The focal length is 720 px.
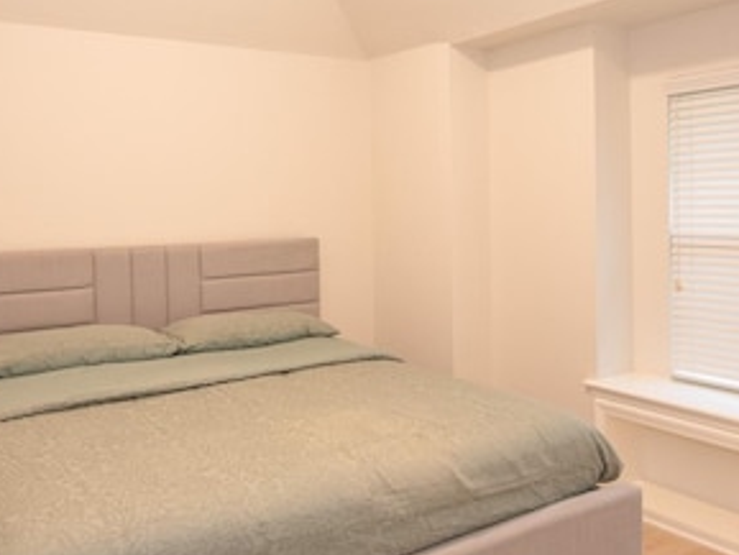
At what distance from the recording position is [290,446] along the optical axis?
2090 mm

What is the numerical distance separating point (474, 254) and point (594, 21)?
1.31 metres

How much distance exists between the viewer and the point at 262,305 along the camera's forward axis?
12.5 feet

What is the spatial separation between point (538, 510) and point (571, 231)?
1612mm

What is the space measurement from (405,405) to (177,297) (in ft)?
5.05

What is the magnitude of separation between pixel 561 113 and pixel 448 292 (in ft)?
3.51

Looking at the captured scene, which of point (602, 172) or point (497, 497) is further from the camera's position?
point (602, 172)

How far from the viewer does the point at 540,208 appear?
3.65 metres

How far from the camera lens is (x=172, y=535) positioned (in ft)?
5.36

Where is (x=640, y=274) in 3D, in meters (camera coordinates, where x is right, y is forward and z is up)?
(1.29, 3.53, 0.03)

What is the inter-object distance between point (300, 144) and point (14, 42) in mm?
1563

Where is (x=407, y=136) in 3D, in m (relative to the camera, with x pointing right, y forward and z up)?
(0.21, 4.01, 0.80)

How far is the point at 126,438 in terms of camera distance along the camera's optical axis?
2172 mm

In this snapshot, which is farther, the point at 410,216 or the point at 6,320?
the point at 410,216

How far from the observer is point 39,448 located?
6.82ft

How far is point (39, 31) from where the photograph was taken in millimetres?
3180

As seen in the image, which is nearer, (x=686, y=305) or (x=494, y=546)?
(x=494, y=546)

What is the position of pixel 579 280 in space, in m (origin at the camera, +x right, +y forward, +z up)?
(0.98, 3.48, 0.00)

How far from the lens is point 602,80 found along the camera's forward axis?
10.9 feet

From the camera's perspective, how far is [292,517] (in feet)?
5.84

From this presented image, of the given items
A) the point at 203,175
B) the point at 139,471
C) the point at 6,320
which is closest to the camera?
the point at 139,471

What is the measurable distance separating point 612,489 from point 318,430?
951 millimetres

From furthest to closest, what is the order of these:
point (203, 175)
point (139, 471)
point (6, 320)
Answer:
1. point (203, 175)
2. point (6, 320)
3. point (139, 471)
